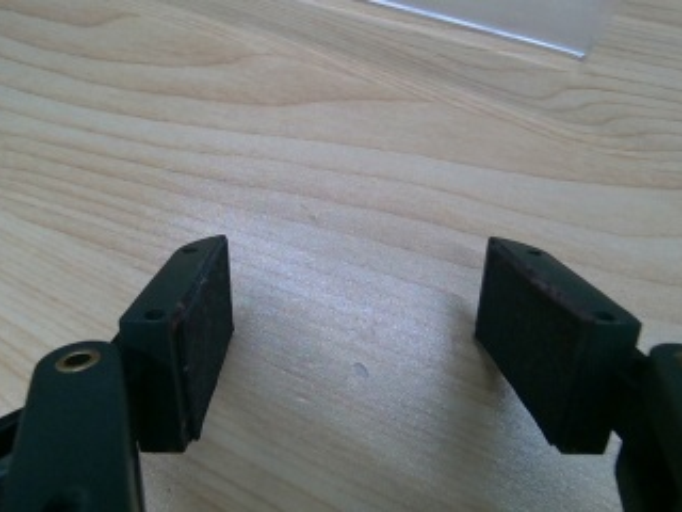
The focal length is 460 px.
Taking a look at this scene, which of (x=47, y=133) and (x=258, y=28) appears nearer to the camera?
(x=47, y=133)

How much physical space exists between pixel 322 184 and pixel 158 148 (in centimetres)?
4.9

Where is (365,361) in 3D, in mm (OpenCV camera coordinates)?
(5, 23, 104)

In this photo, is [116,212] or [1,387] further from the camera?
[116,212]

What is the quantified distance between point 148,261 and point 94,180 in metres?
0.032

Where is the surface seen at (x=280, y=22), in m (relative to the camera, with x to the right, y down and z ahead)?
(-0.021, -0.082, 0.160)

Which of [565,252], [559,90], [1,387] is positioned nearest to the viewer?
[1,387]

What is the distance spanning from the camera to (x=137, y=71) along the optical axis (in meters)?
0.146

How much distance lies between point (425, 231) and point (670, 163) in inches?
3.00

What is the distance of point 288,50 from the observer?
0.153 meters

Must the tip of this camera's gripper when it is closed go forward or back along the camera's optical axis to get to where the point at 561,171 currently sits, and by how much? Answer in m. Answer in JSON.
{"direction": "forward", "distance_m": 0.019}

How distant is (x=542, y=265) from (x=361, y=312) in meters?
0.043

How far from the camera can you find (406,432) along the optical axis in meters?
0.097

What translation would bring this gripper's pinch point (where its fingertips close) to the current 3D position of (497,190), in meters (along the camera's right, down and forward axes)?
(0.039, -0.024, 0.015)

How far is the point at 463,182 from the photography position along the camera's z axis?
12.9 cm

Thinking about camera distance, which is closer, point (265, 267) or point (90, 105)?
point (265, 267)

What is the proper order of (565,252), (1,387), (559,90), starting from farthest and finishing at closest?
1. (559,90)
2. (565,252)
3. (1,387)

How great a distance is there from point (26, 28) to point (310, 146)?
0.113 m

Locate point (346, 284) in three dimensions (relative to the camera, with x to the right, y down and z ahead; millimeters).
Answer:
(1, 7, 113)

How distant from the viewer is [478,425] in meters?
0.098

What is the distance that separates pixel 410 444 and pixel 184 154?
0.315ft

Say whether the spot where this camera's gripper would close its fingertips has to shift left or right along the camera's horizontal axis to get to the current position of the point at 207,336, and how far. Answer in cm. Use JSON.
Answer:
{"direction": "left", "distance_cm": 2.6}

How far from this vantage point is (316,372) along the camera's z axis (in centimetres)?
10.2

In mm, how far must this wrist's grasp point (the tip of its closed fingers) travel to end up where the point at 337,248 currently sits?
10

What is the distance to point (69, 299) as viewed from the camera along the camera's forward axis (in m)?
0.108

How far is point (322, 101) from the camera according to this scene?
14.2 cm

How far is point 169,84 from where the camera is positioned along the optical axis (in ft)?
0.471
